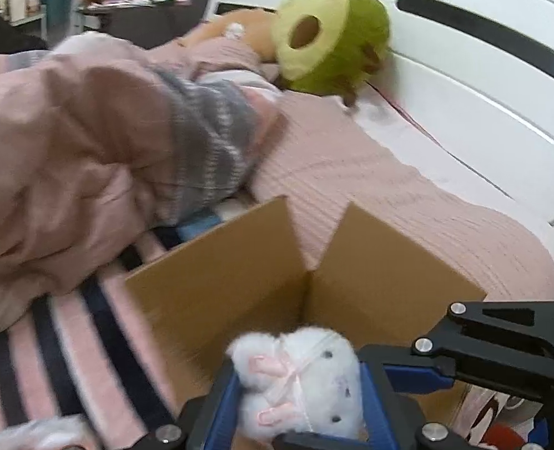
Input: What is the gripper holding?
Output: A white plush toy
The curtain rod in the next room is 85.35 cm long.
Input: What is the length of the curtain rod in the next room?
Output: 85.35 cm
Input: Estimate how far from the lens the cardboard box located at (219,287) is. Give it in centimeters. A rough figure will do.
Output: 23 centimetres
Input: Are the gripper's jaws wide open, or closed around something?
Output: Closed around something
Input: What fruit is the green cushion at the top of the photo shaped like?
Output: An avocado
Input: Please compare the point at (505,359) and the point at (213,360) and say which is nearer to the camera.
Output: The point at (505,359)
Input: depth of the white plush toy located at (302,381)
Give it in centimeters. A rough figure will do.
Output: 10 centimetres
